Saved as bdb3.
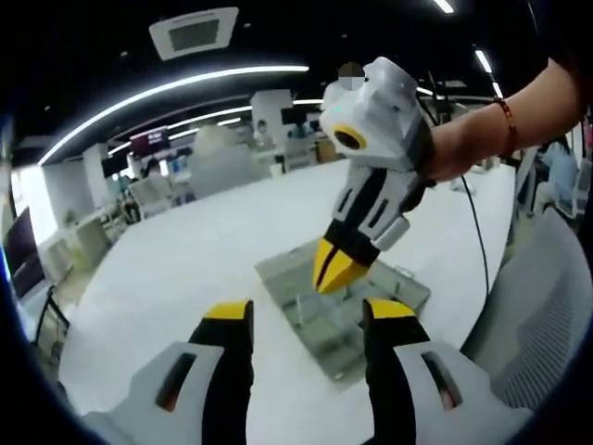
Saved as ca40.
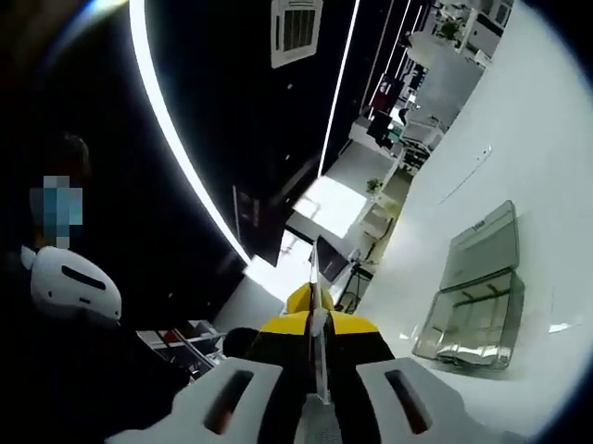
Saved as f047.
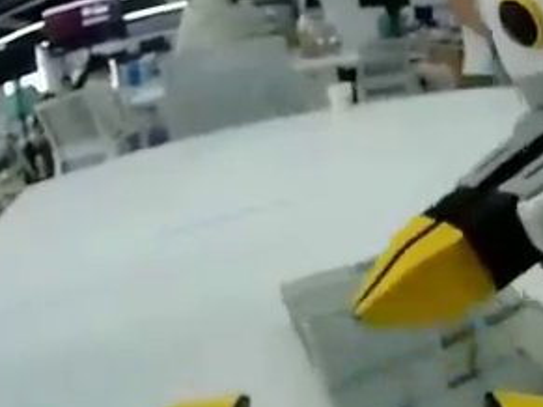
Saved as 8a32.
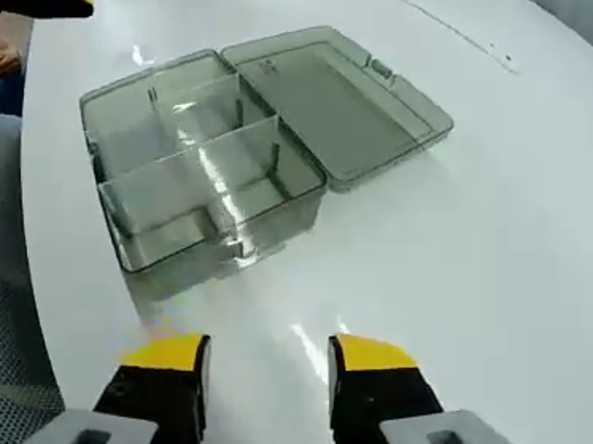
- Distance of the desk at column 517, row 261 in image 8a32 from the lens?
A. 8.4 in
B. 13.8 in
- A.
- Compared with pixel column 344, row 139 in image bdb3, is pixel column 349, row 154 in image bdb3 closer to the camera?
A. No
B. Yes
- A.
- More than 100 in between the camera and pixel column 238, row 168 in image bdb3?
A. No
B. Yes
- A.
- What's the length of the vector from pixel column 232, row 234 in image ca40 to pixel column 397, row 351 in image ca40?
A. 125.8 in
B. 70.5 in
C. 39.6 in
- A.
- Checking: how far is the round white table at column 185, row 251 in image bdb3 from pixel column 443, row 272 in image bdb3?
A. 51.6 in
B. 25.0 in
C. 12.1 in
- B.
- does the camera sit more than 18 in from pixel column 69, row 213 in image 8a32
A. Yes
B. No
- B.
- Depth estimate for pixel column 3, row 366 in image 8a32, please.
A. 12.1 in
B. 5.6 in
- B.
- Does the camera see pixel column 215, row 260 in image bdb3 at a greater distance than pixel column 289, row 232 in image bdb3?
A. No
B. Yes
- A.
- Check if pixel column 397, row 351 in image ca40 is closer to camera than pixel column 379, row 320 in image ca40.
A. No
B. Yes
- B.
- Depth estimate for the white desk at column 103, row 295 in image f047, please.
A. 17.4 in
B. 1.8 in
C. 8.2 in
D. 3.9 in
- A.
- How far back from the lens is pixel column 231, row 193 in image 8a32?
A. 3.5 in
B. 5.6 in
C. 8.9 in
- C.
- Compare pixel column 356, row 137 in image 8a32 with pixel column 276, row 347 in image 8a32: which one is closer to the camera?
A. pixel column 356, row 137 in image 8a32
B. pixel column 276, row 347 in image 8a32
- B.
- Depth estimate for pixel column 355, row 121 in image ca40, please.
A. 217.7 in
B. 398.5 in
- A.
